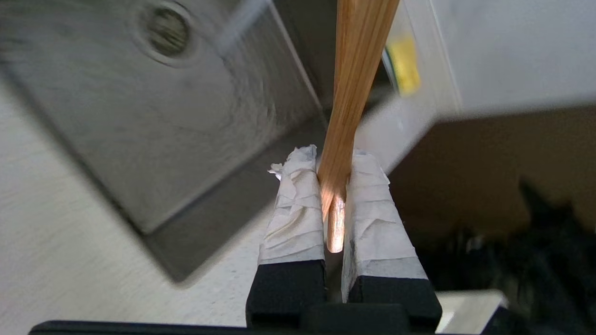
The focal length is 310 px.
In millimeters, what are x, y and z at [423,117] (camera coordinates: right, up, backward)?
(269, 107, -662)

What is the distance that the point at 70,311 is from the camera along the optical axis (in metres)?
0.28

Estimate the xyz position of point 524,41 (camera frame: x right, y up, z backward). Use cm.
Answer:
(41.3, 23.1, -56.5)

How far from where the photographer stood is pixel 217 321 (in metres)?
0.36

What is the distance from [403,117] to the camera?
0.63 meters

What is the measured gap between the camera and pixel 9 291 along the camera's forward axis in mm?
254

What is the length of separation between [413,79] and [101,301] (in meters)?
0.61

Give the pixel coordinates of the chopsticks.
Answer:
(355,87)

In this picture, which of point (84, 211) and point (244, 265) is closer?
point (84, 211)

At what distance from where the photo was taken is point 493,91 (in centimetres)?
63.4

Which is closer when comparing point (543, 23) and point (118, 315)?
point (118, 315)

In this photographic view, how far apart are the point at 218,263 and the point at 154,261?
73 millimetres

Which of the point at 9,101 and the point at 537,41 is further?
the point at 537,41

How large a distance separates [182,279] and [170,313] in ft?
0.12

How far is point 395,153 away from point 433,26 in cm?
27.9

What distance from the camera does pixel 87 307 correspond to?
0.29m

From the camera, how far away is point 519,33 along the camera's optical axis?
56.2cm

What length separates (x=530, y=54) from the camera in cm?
57.2
